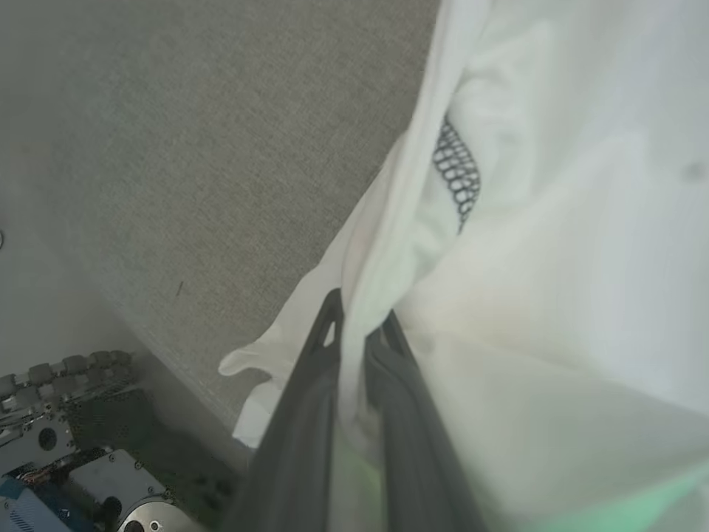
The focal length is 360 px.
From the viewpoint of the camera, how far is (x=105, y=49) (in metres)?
0.18

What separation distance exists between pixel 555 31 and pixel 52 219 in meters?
0.26

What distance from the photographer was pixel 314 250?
15.5 cm

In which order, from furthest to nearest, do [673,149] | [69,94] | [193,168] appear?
[69,94], [193,168], [673,149]

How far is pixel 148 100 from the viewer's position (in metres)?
0.18

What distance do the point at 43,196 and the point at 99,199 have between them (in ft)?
0.15

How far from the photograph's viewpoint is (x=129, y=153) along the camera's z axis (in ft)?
0.58

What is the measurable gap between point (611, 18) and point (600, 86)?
29 millimetres

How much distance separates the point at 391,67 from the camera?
0.500 feet

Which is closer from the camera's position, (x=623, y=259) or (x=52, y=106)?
(x=623, y=259)

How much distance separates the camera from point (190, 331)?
172mm

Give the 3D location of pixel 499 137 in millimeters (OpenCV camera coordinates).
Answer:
(54, -47, 136)

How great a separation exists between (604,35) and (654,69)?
0.073ft

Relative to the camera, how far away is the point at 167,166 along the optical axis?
0.564 ft

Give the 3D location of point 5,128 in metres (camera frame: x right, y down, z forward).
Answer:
(-0.206, -0.081, 0.202)

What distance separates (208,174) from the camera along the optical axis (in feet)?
0.55

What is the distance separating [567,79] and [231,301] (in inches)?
6.39

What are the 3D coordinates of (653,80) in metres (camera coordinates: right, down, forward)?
(0.111, -0.068, 0.134)

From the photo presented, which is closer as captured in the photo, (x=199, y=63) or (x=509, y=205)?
(x=509, y=205)

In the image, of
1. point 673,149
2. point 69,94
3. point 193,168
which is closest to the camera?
point 673,149

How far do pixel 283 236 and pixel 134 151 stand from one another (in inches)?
3.64

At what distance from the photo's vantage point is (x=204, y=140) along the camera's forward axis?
16.7 cm

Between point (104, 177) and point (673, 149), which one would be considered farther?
point (104, 177)
